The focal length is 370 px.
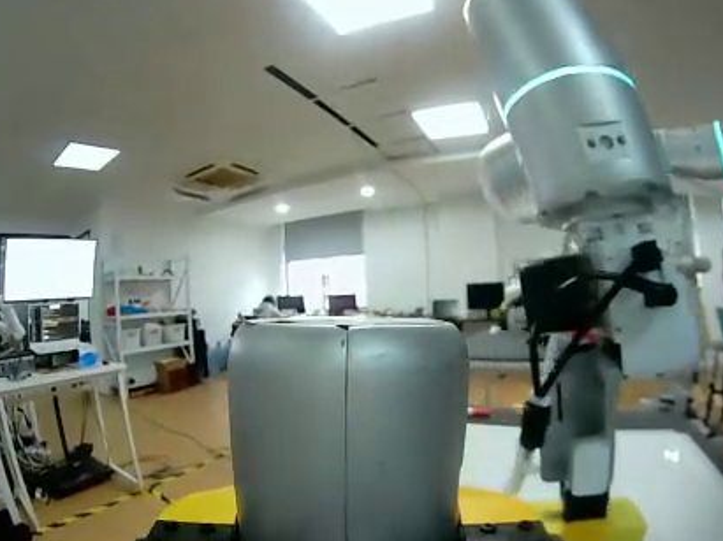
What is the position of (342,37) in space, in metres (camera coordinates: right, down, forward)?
(-0.112, -1.489, 2.024)

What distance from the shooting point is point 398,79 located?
255.9 centimetres

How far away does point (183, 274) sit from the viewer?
4897 mm

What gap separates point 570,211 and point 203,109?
311.7 centimetres

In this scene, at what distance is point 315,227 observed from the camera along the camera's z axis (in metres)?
5.70

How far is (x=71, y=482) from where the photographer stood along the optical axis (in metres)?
1.40

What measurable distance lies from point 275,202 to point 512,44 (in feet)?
17.04

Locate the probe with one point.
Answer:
[349, 475]

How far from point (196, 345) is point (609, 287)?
537.2cm

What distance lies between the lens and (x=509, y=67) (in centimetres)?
19.7

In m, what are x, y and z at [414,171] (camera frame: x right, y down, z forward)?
(0.618, -1.188, 4.287)

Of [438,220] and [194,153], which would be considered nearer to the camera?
[194,153]

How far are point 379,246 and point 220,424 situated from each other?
335.7cm

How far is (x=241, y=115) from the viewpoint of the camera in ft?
9.38

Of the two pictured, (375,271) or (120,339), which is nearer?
(120,339)

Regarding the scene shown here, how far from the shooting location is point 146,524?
1.25 meters

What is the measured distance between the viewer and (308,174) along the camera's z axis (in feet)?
14.80
